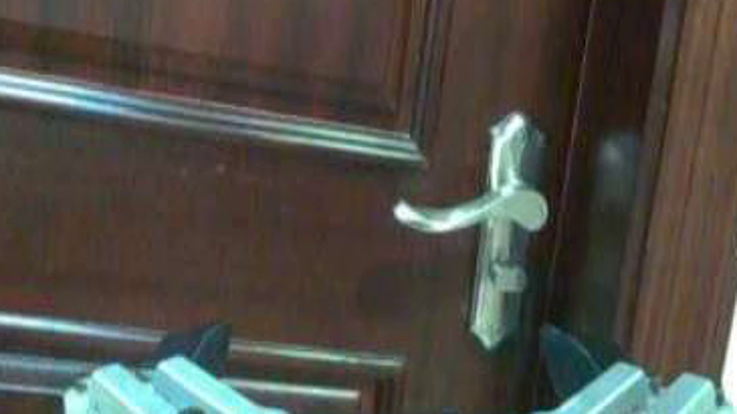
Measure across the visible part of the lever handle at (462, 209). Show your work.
Actual size ~ 11.4 cm
Opposite edges: (394, 211), (546, 208)
Apparent size = sqrt((546 - 394)**2 + (211 - 208)**2) = 152 px
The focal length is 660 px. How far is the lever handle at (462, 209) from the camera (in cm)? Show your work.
Distance = focal length * actual size / apparent size = 660 * 11.4 / 152 = 49.5 cm
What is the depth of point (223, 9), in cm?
48.5
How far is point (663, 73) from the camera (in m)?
0.432
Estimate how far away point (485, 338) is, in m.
0.528
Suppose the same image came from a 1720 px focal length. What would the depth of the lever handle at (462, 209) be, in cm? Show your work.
Distance = focal length * actual size / apparent size = 1720 * 11.4 / 152 = 129.0 cm
